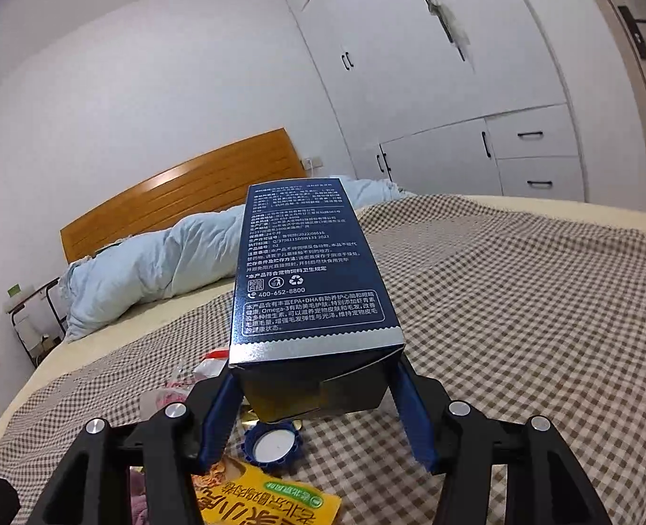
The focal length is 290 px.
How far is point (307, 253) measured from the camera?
0.480 feet

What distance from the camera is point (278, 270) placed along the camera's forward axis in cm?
13.8

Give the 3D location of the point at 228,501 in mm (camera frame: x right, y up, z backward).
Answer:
(-67, -171, -147)

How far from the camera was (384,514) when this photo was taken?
0.14m

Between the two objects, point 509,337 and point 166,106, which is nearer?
point 509,337

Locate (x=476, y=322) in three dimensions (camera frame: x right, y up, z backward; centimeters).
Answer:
(18.8, -7.2, -31.5)

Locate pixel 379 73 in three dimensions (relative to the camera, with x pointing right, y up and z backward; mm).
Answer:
(339, 1130, -1444)

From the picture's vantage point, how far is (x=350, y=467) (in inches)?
7.71

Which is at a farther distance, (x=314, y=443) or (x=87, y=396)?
(x=87, y=396)

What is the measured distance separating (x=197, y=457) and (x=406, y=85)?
1698 mm

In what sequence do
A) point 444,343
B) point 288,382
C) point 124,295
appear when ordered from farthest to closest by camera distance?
1. point 124,295
2. point 444,343
3. point 288,382

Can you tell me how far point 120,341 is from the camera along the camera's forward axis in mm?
695

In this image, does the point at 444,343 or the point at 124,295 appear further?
the point at 124,295

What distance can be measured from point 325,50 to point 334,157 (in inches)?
34.07

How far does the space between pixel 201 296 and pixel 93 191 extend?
150.9 centimetres

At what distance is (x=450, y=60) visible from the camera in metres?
1.00

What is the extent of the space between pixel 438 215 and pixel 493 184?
2.267ft

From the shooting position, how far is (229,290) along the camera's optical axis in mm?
780

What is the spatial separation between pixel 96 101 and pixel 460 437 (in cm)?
247.4

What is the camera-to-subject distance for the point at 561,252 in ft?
1.18

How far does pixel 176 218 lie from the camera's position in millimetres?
1704

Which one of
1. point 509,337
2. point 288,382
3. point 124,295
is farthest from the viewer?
point 124,295

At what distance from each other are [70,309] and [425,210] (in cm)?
149.1
